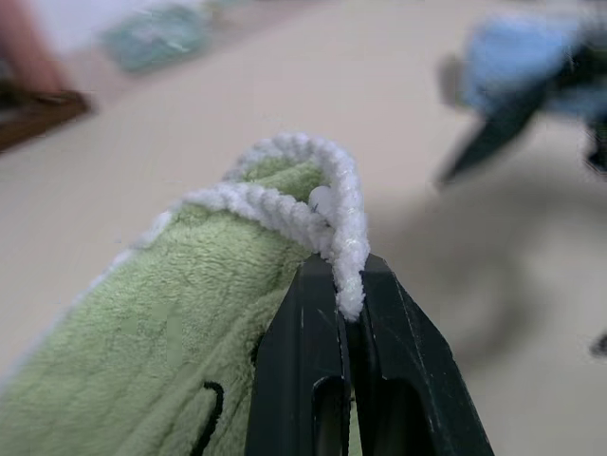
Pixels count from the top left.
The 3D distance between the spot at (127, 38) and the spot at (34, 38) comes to 7 inches.
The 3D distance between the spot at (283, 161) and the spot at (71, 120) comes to 13 inches.
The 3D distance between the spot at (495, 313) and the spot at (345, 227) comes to 6 inches.
